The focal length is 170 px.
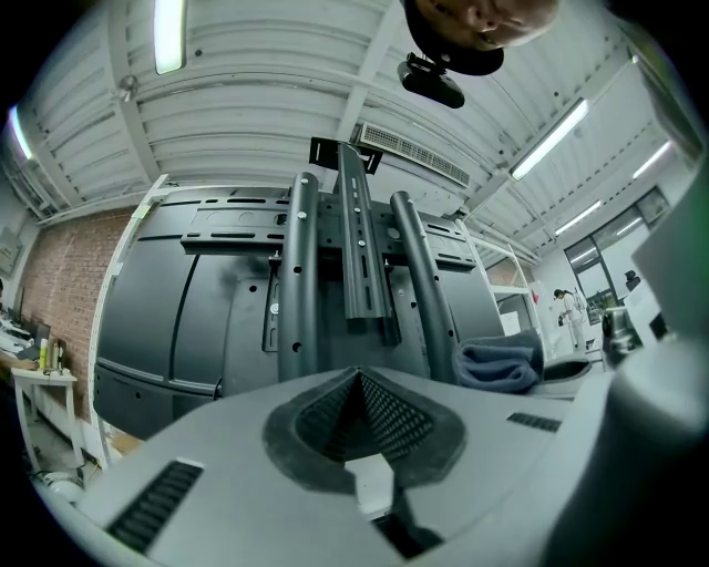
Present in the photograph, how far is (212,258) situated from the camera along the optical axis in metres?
0.294

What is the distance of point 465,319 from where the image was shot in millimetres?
406

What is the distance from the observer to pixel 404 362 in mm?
276

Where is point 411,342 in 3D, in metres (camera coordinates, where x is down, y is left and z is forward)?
(0.111, -0.109, 0.298)

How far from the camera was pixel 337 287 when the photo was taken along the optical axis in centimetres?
31.0

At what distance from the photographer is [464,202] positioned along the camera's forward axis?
1.863 metres

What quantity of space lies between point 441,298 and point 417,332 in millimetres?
99

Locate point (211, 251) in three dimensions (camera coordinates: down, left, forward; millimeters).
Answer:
(-56, 247, 233)

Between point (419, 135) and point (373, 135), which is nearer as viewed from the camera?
point (373, 135)

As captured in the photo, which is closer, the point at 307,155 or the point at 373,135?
the point at 373,135

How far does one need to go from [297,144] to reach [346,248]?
1595 millimetres

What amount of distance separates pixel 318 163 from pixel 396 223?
441 millimetres

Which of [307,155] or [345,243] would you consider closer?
[345,243]

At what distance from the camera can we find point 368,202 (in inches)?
14.11

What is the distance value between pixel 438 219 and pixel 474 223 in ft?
6.706

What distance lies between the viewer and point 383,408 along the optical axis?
7.8 cm

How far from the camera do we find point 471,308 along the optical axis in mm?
434
